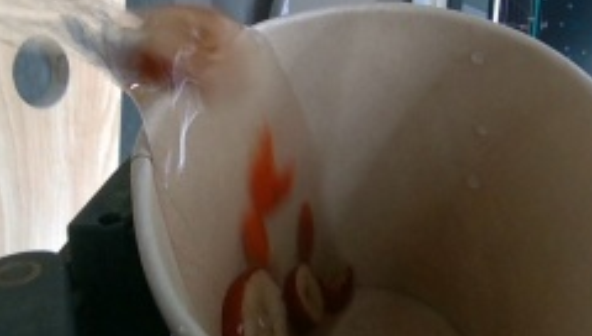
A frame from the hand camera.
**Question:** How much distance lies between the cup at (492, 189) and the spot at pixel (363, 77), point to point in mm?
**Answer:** 36 mm

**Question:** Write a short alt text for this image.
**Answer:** Pieces being tipped into a pale container

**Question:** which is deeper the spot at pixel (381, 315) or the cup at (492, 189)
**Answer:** The spot at pixel (381, 315)

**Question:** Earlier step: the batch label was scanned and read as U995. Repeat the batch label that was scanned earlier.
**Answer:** The batch label was U995.

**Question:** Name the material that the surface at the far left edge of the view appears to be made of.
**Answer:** It looks like light-coloured wood.

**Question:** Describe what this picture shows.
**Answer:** Red and orange pieces, some with pale cut faces, are falling or lying inside a pale round container, while a clear plastic-looking object is tipped at its rim.

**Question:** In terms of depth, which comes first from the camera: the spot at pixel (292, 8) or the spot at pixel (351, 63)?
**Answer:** The spot at pixel (351, 63)

